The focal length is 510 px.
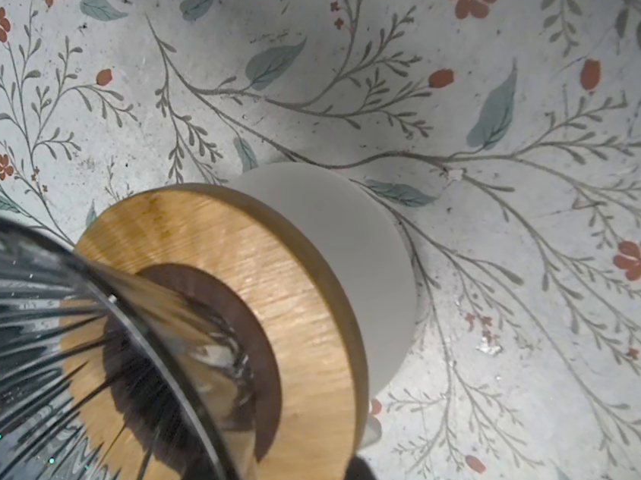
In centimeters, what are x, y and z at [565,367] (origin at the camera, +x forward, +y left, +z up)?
(20.5, -9.1, -4.4)

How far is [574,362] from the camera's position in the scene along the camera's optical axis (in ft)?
0.67

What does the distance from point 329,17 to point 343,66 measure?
2.0cm

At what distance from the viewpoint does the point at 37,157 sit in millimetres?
281

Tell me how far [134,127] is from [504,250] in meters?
0.18

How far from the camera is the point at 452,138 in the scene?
0.20 metres

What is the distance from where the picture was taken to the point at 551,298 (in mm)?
201

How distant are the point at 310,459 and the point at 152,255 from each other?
66mm

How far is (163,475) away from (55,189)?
0.20 m

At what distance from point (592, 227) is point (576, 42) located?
0.06 meters

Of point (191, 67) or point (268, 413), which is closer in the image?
point (268, 413)

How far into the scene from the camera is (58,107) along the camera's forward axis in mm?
268

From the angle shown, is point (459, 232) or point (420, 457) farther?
point (420, 457)

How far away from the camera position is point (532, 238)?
199 mm

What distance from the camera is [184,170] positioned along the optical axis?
24.7cm

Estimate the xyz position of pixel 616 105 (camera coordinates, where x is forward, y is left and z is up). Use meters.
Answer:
(0.179, -0.100, 0.044)

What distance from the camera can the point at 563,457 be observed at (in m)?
0.21

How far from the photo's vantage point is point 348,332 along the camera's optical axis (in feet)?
0.42

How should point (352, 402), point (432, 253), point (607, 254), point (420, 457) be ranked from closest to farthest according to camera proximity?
point (352, 402) < point (607, 254) < point (432, 253) < point (420, 457)

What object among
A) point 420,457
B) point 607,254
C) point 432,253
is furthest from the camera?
point 420,457

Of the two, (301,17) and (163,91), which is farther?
(163,91)

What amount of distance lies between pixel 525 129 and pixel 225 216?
121mm

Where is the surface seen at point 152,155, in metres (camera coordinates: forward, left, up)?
(0.252, 0.087, 0.041)
